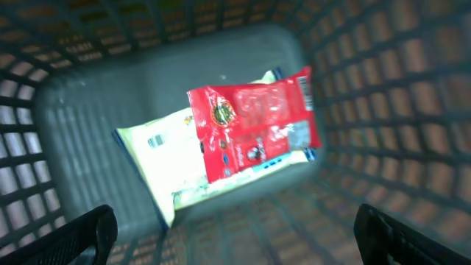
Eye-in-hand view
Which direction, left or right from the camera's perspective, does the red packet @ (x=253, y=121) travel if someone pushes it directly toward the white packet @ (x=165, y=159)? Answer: Left.
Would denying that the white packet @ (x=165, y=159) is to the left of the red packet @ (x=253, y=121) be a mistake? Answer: Yes.
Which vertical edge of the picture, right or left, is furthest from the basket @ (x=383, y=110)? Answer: Left.
